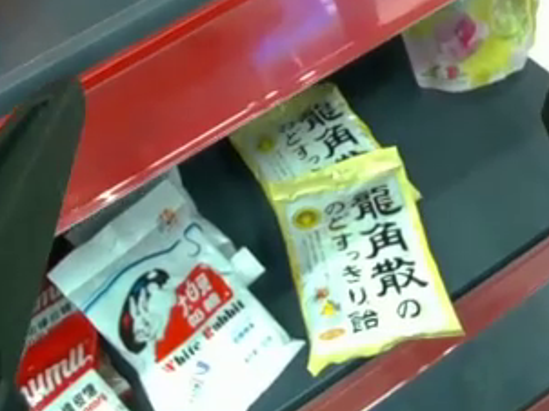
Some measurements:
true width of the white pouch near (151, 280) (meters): 0.122
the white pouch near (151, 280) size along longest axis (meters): 0.207
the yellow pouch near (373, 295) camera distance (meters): 0.521
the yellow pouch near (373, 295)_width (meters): 0.122
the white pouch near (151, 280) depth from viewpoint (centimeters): 55.3
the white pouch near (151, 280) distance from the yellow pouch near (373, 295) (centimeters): 20.2
